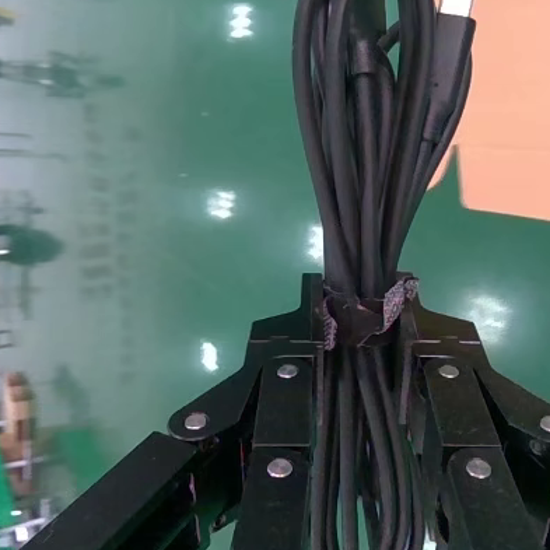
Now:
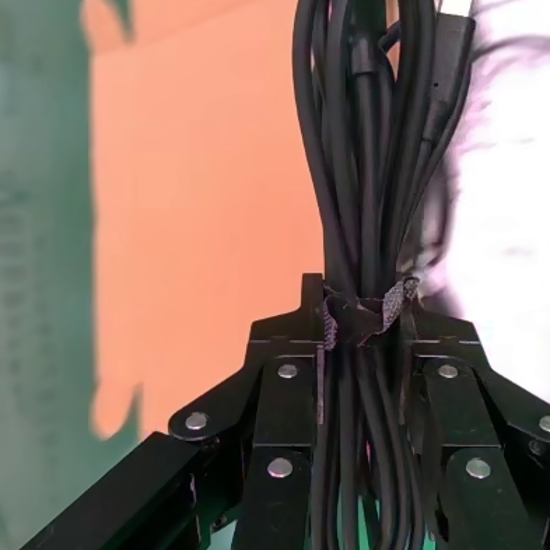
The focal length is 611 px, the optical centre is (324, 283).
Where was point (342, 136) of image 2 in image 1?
moved
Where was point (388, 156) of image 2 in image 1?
moved
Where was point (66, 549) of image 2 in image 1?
on the gripper
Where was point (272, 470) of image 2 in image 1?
on the gripper
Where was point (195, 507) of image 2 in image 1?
on the gripper
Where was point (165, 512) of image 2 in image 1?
on the gripper
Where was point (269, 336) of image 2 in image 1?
on the gripper
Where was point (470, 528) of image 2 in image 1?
on the gripper
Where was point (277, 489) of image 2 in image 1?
on the gripper
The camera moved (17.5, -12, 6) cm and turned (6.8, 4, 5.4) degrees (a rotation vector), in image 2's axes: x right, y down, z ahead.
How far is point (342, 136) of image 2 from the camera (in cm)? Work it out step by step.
In image 1: it moved, so can't triangulate
Depth by eye ≈ 13.8 cm
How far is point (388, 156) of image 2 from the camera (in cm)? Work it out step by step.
In image 1: it moved, so can't triangulate
Depth by eye ≈ 14.0 cm
